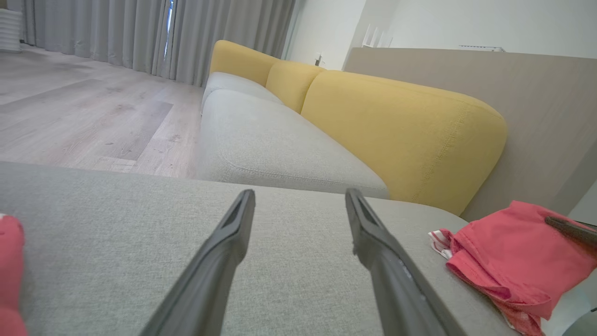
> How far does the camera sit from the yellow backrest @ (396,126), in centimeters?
81.5 centimeters.
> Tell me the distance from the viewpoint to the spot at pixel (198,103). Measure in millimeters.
2281 millimeters.
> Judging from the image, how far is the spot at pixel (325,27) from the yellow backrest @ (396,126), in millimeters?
1820 millimeters.
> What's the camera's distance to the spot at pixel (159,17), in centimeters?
267.3 centimeters.
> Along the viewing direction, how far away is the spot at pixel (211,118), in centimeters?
87.8 centimeters.
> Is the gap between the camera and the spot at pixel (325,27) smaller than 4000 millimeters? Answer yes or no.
Yes.
